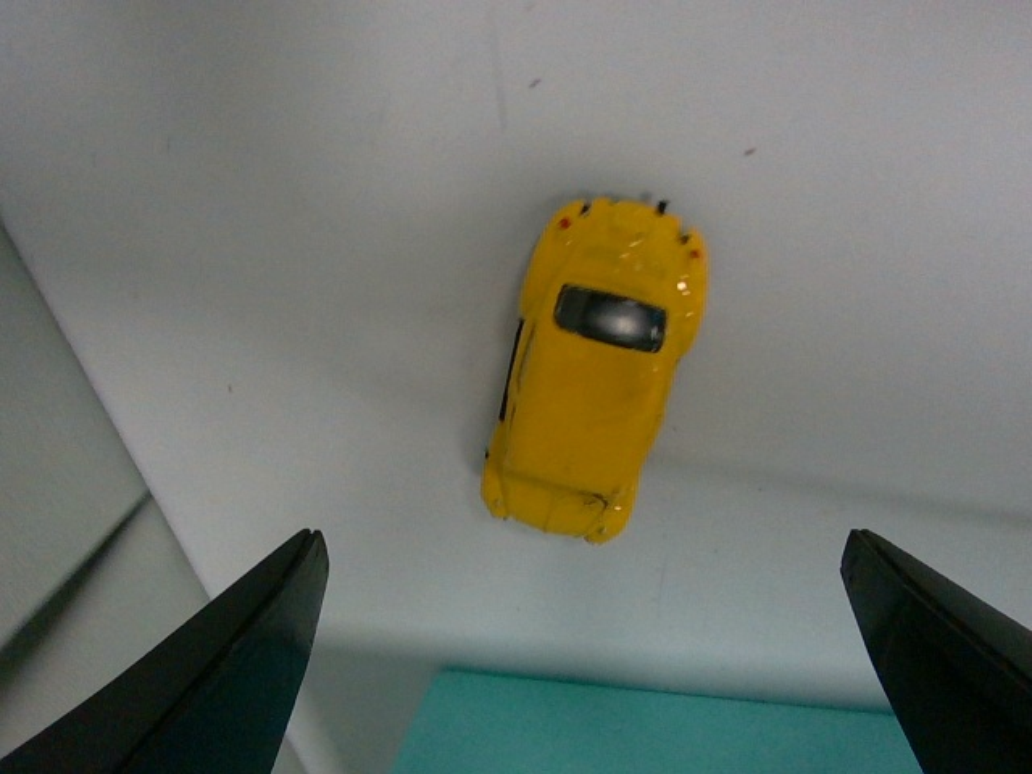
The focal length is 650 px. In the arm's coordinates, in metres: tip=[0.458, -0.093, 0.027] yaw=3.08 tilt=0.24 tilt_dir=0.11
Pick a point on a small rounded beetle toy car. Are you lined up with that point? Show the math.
Small rounded beetle toy car: at (615, 286)
Where the gripper would land: (612, 354)
Offset right in the image: about -0.002 m
Offset up in the image: about 0.013 m
Image right, in the arm's axes = (cos(yaw), sin(yaw)) = (cos(3.08), sin(3.08)) = (-0.998, 0.062)
Image up, in the arm's axes = (-sin(yaw), cos(yaw)) = (-0.062, -0.998)
Move = offset right * image right + offset up * image up = -0.002 * (-0.998, 0.062) + 0.013 * (-0.062, -0.998) = (0.001, -0.013) m
Goal = tip + move = (0.458, -0.093) + (0.001, -0.013) = (0.459, -0.106) m
Distance to move = sqrt(0.001^2 + (-0.013)^2) = 0.013 m
Lined up (within 0.02 m)? 0.013 < 0.02, so yes
